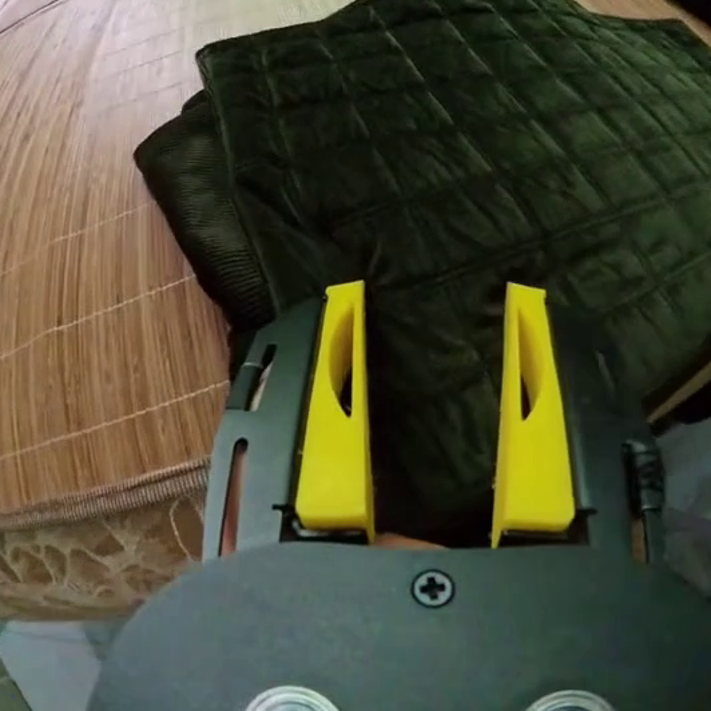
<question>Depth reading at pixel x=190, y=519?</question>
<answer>About 189 mm from the camera.</answer>
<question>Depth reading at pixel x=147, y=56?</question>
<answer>About 288 mm from the camera.</answer>
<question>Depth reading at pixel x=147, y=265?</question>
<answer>About 222 mm from the camera.</answer>
